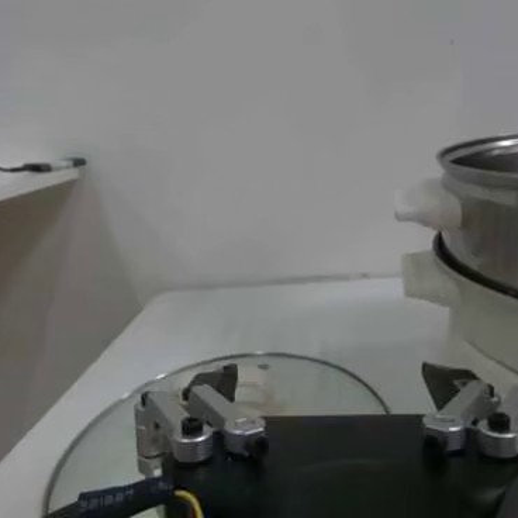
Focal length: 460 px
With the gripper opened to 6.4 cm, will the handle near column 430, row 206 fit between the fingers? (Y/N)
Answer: Y
